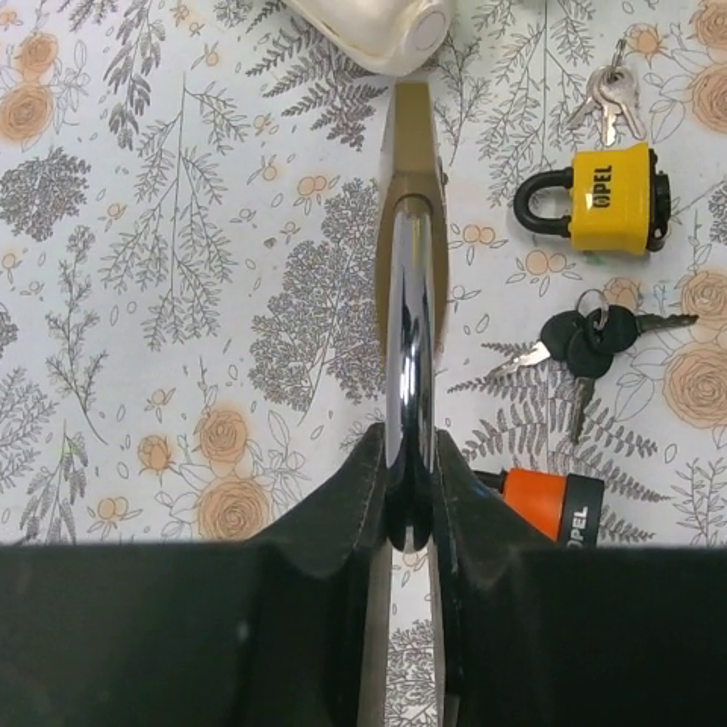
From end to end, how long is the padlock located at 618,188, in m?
0.069 meters
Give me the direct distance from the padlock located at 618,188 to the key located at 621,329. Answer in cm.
6.3 centimeters
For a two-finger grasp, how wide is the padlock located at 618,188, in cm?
4.6 centimeters
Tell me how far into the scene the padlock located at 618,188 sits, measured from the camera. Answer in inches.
10.5 inches
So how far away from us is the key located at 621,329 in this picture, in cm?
27.0 centimeters
